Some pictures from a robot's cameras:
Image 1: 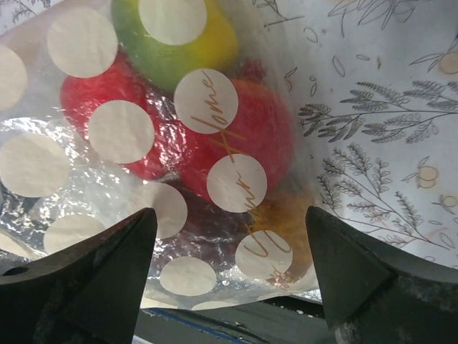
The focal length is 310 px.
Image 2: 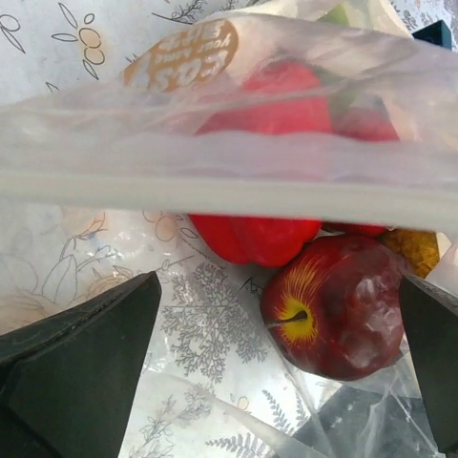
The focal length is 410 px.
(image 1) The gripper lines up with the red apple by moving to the left.
